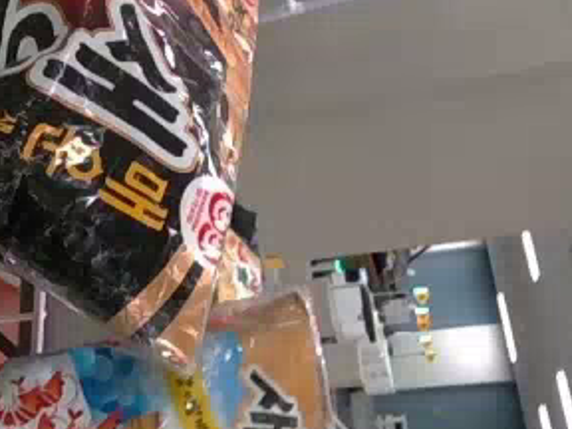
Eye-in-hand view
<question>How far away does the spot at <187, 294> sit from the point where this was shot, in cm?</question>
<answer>I'd say 17.2 centimetres.</answer>
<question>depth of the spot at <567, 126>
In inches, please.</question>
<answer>Roughly 61.8 inches.</answer>
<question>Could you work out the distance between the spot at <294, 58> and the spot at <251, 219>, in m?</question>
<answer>Just about 0.315 metres.</answer>
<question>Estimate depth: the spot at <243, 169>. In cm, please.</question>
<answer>Somewhere near 162.4 centimetres.</answer>
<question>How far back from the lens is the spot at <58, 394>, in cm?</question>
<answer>Close to 17.3 centimetres.</answer>
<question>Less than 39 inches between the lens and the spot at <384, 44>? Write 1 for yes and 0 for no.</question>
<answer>0</answer>
